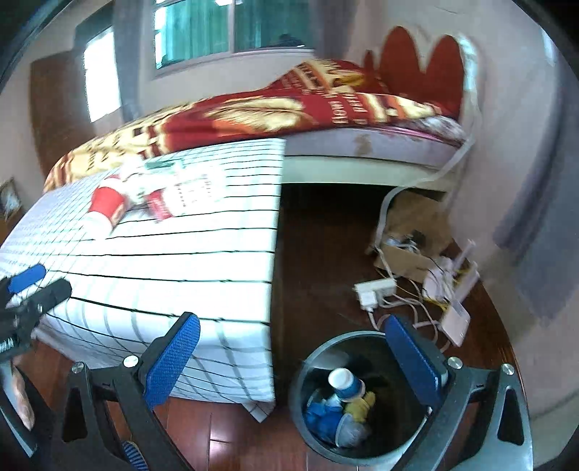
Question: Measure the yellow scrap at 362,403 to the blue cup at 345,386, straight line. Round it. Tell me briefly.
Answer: That's roughly 8cm.

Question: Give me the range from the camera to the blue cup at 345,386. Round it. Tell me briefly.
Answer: Somewhere near 42cm.

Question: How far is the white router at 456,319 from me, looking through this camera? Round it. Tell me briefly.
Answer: 56cm or so.

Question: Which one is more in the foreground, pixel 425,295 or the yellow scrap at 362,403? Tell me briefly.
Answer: The yellow scrap at 362,403, it seems.

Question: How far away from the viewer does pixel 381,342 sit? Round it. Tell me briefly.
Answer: About 36cm from the camera.

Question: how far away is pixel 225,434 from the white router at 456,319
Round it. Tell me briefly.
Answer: Roughly 76cm.

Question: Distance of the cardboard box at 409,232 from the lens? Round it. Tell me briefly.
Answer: I'd estimate 87cm.

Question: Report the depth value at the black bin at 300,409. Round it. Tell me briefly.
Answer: It's roughly 27cm from the lens.

